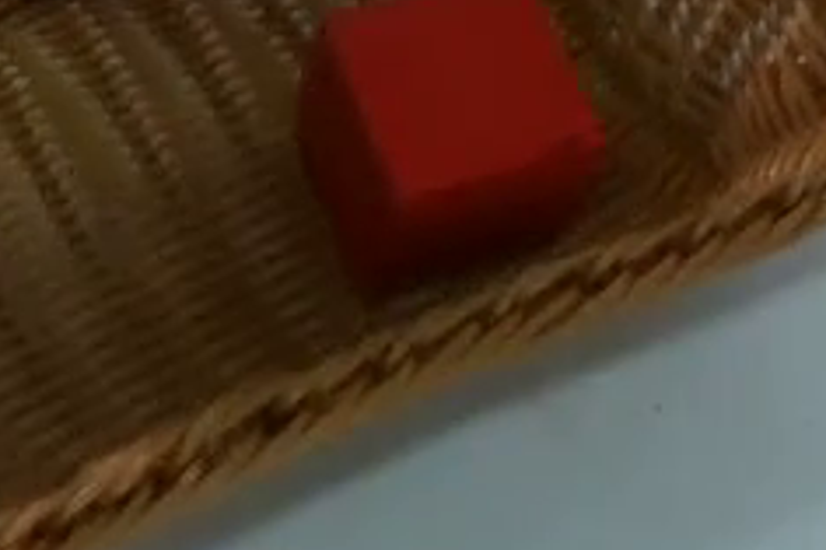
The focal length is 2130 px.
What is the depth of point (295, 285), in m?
0.525
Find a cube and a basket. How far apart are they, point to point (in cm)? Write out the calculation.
Cube: pixel (446, 127), depth ≈ 48.3 cm
Basket: pixel (201, 141), depth ≈ 54.7 cm
Gap across the image ≈ 5.3 cm
Depth gap = 54.7 - 48.3 = 6.4 cm
Straight-line distance = sqrt(gap across the image^2 + depth gap^2) = sqrt(5.3^2 + 6.4^2) = 8.3 cm
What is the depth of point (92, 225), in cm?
53.4
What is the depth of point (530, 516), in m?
0.508
